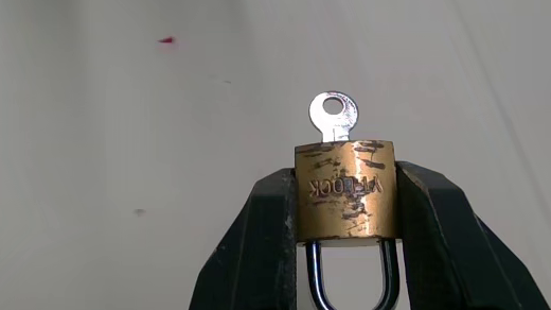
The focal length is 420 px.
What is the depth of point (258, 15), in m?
0.239
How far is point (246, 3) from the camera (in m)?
0.240
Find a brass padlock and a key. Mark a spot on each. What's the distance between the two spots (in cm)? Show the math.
Brass padlock: at (344, 189), depth ≈ 8.9 cm
Key: at (334, 116), depth ≈ 10.7 cm
Gap across the image ≈ 1.7 cm
Depth gap = 10.7 - 8.9 = 1.8 cm
Straight-line distance = √(gap across the image² + depth gap²) = √(1.7² + 1.8²) = 2.5 cm
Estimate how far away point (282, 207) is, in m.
0.075
